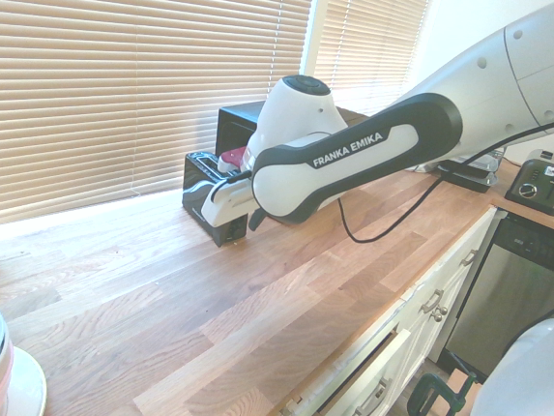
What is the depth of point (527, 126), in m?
0.346
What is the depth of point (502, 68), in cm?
33.5
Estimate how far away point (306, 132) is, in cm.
53.4
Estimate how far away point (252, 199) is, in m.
0.642
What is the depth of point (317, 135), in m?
0.513
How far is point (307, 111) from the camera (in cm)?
51.4
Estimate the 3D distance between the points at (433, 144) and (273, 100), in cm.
24.1
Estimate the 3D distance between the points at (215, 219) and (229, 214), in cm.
2.9
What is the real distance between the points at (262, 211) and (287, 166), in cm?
30.5
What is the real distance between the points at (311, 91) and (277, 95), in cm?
4.6
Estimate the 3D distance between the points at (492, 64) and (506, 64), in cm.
1.1
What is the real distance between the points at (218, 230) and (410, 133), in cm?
41.4
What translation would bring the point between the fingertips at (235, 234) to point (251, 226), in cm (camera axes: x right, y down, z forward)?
3.1, -1.3, 2.2
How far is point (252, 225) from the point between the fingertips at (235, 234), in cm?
4.1
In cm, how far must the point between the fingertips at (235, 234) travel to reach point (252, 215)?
5.1
